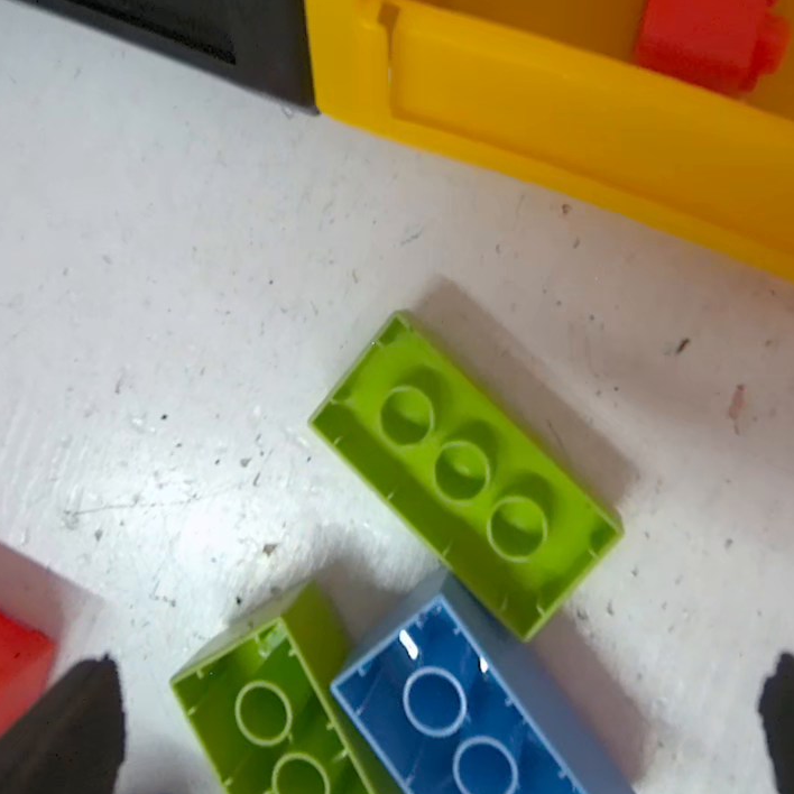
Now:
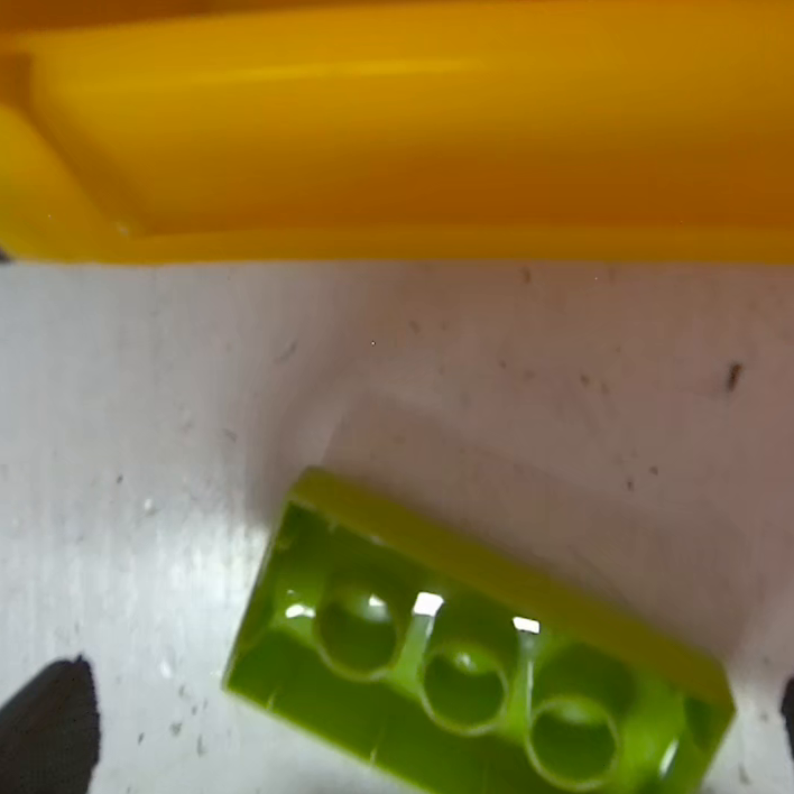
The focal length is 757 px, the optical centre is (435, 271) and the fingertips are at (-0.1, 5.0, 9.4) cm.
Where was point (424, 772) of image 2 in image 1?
[417, 519]
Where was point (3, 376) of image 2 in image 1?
[219, 189]
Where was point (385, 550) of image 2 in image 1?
[437, 374]
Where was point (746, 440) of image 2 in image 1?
[677, 389]
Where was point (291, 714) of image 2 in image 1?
[345, 455]
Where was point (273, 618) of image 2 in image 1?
[352, 393]
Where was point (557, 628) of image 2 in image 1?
[526, 460]
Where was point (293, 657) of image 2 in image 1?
[354, 425]
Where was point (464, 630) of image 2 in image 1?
[470, 439]
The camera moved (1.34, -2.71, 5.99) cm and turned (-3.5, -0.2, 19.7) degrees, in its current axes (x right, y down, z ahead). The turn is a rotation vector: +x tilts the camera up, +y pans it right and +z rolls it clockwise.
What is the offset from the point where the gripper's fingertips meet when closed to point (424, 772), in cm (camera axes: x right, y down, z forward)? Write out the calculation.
In image 1: (417, 519)
Lens distortion: small
Corrected for the turn = (417, 519) rotated by (3.5, 0.2, -19.7) degrees = (495, 461)
Parallax in y = 461 − 772 = -311 px
Pixels from centre = 461 − 271 = 190 px
Depth = (focal length × move down − pixels from centre × move ahead) ÷ parallax = (757 × (-2.71) − 190 × 5.99) ÷ (-311) = (-2051.47 − 1138.1) ÷ (-311) = -3189.57 ÷ (-311) = 10.3 cm
Right of the camera ≈ -0.1 cm
Down from the camera ≈ 6.4 cm
Offset = (right, down, depth) − fingertips = (-0.1, 6.4, 10.3) − (-0.1, 5.0, 9.4) = (0.0, 1.4, 0.9) cm
If I closed now, would that point be between the fingertips? maybe
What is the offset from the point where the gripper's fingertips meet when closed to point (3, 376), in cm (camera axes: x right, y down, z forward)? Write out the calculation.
In image 1: (219, 189)
Lens distortion: small
Corrected for the turn = (219, 189) rotated by (3.5, 0.2, -19.7) degrees = (198, 221)
Parallax in x = 198 − 3 = 195 px
Pixels from centre = 198 − 435 = -237 px
Depth = (focal length × move right − pixels from centre × move ahead) ÷ parallax = (757 × 1.34 − (-237) × 5.99) ÷ 195 = (1014.38 − (-1419.63)) ÷ 195 = 2434.01 ÷ 195 = 12.5 cm
Right of the camera = (x − centre x) × depth ÷ focal length = (3 − 435) × 12.5 ÷ 757 = -7.1 cm
Down from the camera = (y − centre y) × depth ÷ focal length = (376 − 271) × 12.5 ÷ 757 = 1.7 cm
Offset = (right, down, depth) − fingertips = (-7.1, 1.7, 12.5) − (-0.1, 5.0, 9.4) = (-7.0, -3.3, 3.1) cm
If I closed now, would that point be between the fingertips? no
